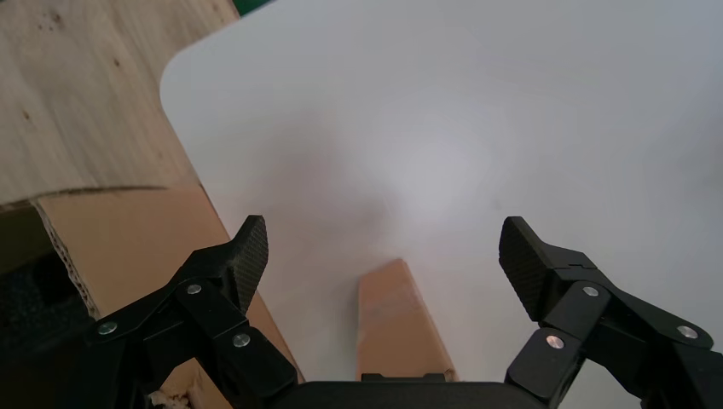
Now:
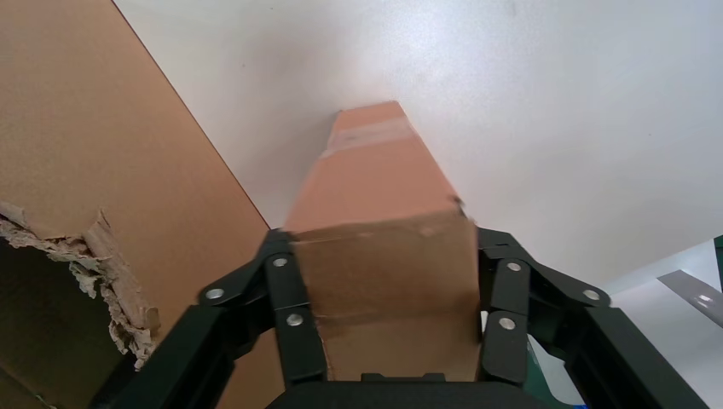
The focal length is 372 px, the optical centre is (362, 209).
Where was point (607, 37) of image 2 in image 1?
[575, 228]
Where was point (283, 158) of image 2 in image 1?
[316, 308]
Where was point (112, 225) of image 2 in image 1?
[201, 380]
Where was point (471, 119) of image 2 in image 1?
[472, 284]
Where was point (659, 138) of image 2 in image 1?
hidden
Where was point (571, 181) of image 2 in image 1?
hidden
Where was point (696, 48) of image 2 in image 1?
[644, 238]
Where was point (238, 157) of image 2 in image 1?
[278, 306]
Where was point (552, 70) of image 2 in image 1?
hidden
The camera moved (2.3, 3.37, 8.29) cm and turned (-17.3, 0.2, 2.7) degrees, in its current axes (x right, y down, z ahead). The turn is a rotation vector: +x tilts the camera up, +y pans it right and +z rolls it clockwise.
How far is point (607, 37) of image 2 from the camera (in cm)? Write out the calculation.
Same point in image 1: (575, 228)
Lens distortion: small
Without the rotation = (575, 228) rotated by (17.3, -0.2, -2.7) degrees = (579, 103)
Disparity in y = 103 - 37 = 66 px
Pixels from centre = 103 - 209 = -106 px
Depth = (focal length * move down - pixels from centre * move ahead) / disparity = (372 * 3.37 - (-106) * 8.29) / 66 = (1253.64 - (-878.74)) / 66 = 2132.38 / 66 = 32.3 cm
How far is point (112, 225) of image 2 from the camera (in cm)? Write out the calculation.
Same point in image 1: (201, 380)
Lens distortion: small
Without the rotation = (201, 380) rotated by (17.3, -0.2, -2.7) degrees = (218, 264)
Disparity in x = 218 - 112 = 106 px
Pixels from centre = 218 - 362 = -144 px
Depth = (focal length * move right - pixels from centre * move ahead) / disparity = (372 * 2.3 - (-144) * 8.29) / 106 = (855.6 - (-1193.76)) / 106 = 2049.36 / 106 = 19.3 cm
